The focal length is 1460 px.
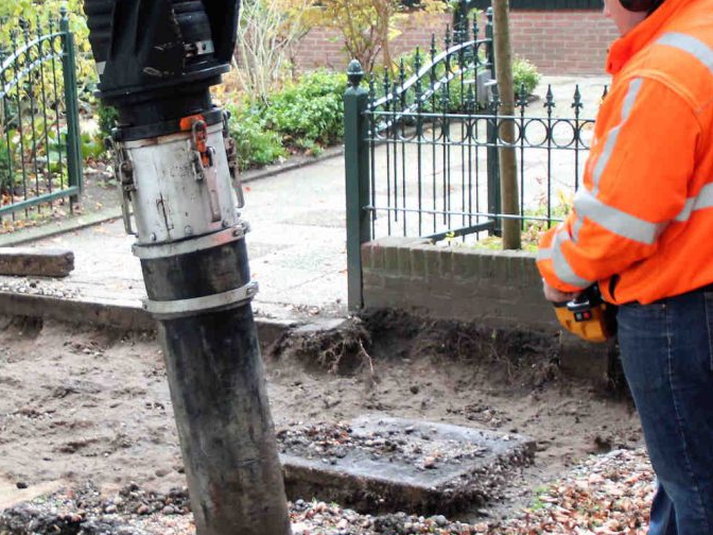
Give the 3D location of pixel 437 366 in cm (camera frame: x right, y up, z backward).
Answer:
(42, -52, -764)

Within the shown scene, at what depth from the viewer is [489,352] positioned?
757 centimetres

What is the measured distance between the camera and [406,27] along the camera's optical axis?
1875 centimetres

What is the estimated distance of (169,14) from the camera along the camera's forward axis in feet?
13.1

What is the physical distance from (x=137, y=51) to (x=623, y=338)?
5.14 ft

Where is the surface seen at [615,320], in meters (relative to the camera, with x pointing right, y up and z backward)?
(0.73, -0.15, -4.13)

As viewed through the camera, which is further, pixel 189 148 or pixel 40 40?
pixel 40 40

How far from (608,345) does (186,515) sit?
261 cm

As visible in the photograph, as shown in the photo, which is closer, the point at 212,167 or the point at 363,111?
the point at 212,167

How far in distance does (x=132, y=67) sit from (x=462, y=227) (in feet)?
15.7

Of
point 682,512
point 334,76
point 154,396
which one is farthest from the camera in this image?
point 334,76

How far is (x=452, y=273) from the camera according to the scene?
770 cm

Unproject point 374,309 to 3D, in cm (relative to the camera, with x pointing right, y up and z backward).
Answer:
(10, -23, -799)

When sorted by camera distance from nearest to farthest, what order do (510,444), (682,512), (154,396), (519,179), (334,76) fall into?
(682,512), (510,444), (154,396), (519,179), (334,76)

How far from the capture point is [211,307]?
4201 millimetres

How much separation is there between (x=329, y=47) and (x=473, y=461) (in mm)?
15121

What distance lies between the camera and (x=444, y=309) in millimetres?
7785

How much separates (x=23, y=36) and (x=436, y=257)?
6.15m

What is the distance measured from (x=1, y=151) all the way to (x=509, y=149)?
485 centimetres

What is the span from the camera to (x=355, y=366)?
774cm

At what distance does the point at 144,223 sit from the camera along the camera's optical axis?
418 cm

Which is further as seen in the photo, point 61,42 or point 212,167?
point 61,42

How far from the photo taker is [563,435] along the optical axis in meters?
6.78
